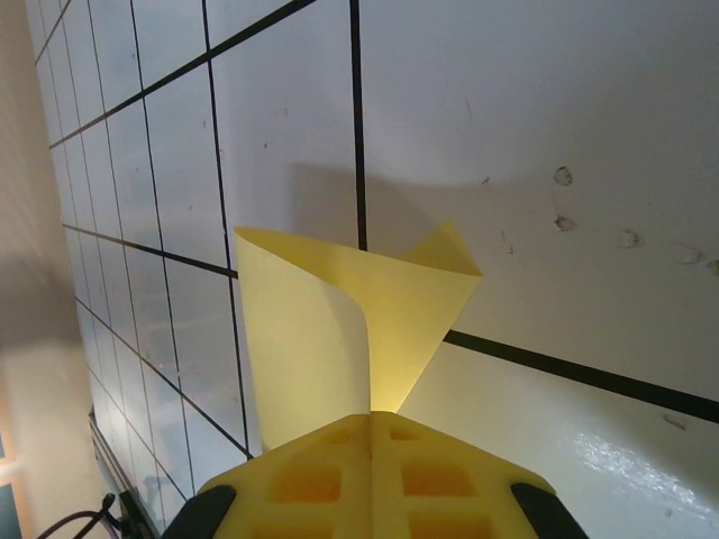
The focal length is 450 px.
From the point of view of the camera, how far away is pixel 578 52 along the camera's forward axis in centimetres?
8.4

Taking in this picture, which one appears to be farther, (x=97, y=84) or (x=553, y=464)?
(x=97, y=84)

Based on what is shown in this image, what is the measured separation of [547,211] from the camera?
9.4 cm

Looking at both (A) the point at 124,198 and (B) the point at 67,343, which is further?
(B) the point at 67,343

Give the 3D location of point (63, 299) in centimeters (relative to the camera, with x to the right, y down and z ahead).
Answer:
(-44.1, 3.7, 65.5)

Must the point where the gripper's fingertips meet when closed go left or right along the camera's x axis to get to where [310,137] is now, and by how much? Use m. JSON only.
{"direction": "left", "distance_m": 0.019}

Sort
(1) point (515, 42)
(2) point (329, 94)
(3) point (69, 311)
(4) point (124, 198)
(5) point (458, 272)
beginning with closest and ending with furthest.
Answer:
(1) point (515, 42), (5) point (458, 272), (2) point (329, 94), (4) point (124, 198), (3) point (69, 311)

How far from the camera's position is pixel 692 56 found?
72mm

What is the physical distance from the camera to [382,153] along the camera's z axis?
12.7cm

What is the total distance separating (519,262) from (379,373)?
0.174 feet

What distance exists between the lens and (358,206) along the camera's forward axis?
139 millimetres

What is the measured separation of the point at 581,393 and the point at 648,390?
0.013 metres

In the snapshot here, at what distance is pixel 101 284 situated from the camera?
1.524 feet

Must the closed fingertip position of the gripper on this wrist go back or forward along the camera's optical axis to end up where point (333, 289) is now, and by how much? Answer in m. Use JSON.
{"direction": "forward", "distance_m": 0.026}

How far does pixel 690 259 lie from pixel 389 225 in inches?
2.89

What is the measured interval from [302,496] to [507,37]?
0.323ft

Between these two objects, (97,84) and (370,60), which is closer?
(370,60)

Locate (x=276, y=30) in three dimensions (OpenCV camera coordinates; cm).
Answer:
(-2.9, -8.6, 15.6)

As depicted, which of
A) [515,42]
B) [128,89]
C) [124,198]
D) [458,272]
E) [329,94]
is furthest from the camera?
[124,198]

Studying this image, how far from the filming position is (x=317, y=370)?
0.136 metres

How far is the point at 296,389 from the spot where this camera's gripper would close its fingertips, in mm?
60

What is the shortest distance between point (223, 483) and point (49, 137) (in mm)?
646

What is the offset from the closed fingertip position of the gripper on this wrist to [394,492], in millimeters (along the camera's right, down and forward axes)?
(3, -4, -31)

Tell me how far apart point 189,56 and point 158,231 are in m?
0.121

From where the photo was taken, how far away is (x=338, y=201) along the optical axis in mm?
146

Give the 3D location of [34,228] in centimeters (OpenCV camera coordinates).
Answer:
(-46.0, -6.5, 62.1)

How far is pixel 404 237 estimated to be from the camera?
12.6 cm
